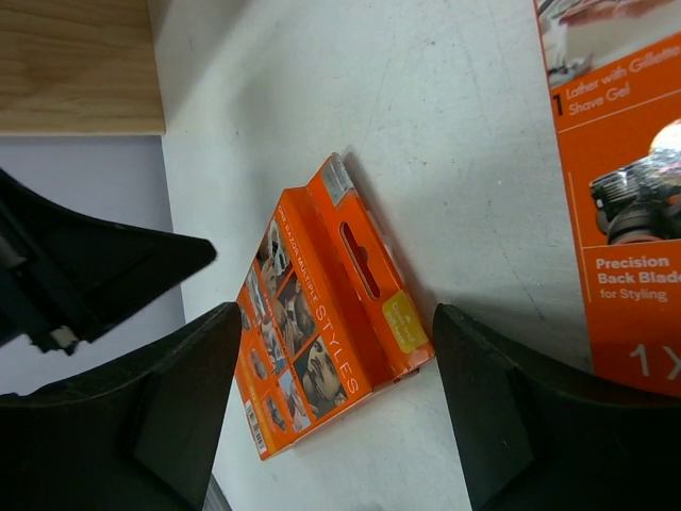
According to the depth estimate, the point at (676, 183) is 6.7 cm from the camera.
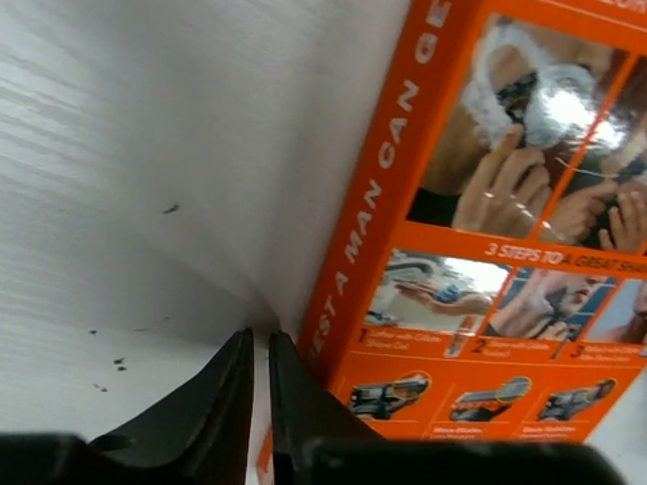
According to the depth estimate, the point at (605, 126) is 10.9 cm from the camera.
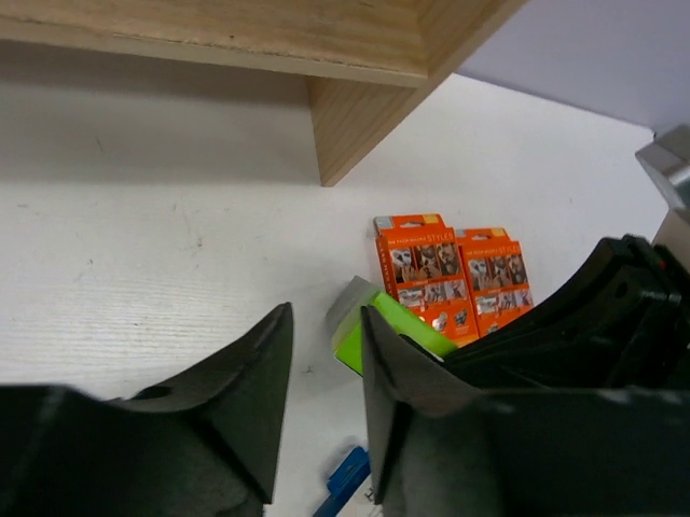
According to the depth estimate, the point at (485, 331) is 52.1 cm from the camera.
